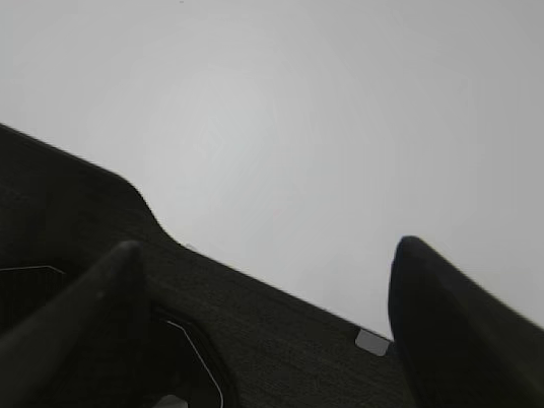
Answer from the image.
> Which has the larger distance to the camera, the spot at pixel <18, 253> or the spot at pixel <442, 14>?
I'd go with the spot at pixel <18, 253>.
> Looking at this photo, what's the depth of the spot at pixel <139, 287>?
That's 11.6 centimeters.
> Work out which of the spot at pixel <161, 212> and the spot at pixel <425, 388> is closer to the camera.
The spot at pixel <425, 388> is the nearer one.
> Compared with the spot at pixel <394, 82>, is the spot at pixel <16, 194> farther from the camera? (Y/N)
Y
> Length of the straight line joining the spot at pixel <18, 253> and the spot at pixel <394, 82>?
Best guess: 90.6 centimeters.
